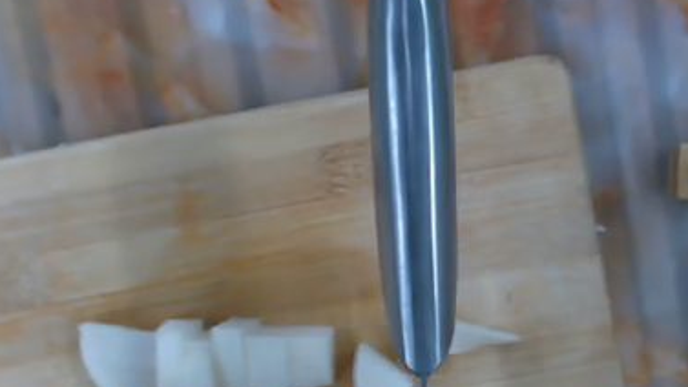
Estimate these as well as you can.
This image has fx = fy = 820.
Distance of the spot at pixel (37, 135) from the lens? 13.8 in, roughly.
Depth to the spot at pixel (300, 135), please. The spot at pixel (300, 135) sits about 12.7 in away.
I need to know if the spot at pixel (570, 152) is closer than 8 in to the camera. Return a boolean. False
In this picture, how far from the camera is the spot at pixel (344, 276)? Maybe 12.6 in.
Estimate the distance that separates the spot at pixel (562, 258) and the spot at pixel (570, 152). 1.6 in
Depth reading at the spot at pixel (562, 258)? 12.3 in from the camera.
